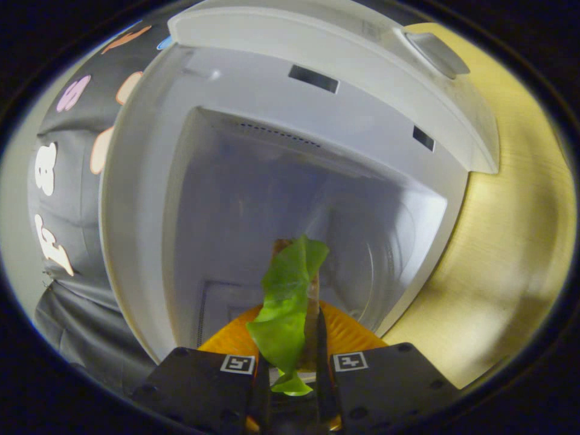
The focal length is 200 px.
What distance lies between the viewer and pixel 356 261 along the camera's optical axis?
20.1cm

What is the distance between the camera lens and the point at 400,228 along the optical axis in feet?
0.525

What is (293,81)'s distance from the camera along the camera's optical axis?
64mm

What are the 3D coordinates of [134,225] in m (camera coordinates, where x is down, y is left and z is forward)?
(0.003, 0.065, 0.062)

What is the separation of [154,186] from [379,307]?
20.4cm

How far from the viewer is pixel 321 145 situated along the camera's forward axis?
9.3 cm

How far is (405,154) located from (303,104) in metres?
0.065

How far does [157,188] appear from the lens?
0.063 meters

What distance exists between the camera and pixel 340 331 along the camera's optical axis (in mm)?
87

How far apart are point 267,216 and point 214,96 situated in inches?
9.60

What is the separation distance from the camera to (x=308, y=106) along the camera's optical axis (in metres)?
0.071

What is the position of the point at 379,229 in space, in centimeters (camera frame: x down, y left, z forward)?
(1.3, -9.1, 18.2)

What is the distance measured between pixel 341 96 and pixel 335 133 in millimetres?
21

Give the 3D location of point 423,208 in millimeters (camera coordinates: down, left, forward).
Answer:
(-10, -113, 138)

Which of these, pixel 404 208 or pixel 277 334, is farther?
pixel 404 208

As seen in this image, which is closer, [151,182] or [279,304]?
[151,182]

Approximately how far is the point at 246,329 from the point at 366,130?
13.4 centimetres

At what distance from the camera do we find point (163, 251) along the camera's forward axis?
2.89 inches

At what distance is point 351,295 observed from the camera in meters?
0.192

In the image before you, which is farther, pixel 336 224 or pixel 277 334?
pixel 336 224

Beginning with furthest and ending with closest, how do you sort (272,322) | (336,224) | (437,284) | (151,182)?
(336,224) > (437,284) > (272,322) > (151,182)

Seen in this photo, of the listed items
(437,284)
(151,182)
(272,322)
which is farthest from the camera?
(437,284)

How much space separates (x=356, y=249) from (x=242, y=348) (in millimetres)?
168
